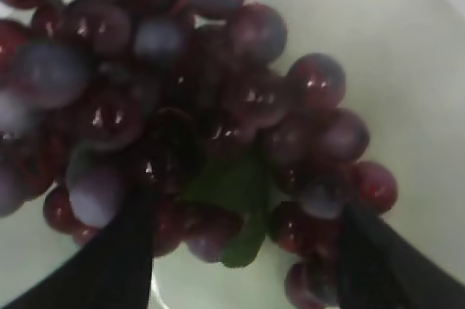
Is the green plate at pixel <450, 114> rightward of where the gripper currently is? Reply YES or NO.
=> YES
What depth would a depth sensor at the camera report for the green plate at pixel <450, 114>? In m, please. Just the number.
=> 0.182
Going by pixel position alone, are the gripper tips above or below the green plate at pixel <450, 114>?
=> below
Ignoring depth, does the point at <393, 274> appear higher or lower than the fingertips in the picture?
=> lower
